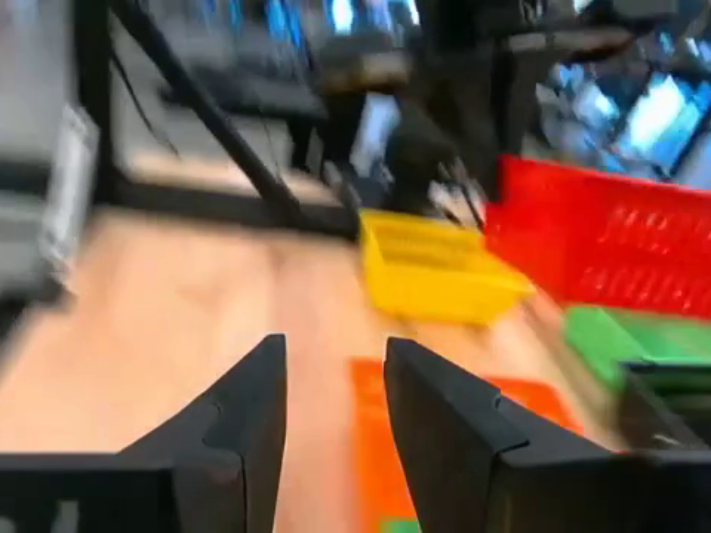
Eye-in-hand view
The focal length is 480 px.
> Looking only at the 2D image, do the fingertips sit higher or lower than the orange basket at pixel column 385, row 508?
higher
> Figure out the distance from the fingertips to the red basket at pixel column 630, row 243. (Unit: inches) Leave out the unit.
5.8
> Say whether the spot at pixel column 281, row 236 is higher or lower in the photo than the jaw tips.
higher
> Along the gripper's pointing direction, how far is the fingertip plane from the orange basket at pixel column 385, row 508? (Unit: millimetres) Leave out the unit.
131
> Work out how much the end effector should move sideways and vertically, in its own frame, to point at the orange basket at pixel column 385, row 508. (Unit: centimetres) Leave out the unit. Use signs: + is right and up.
(4.5, -19.0)
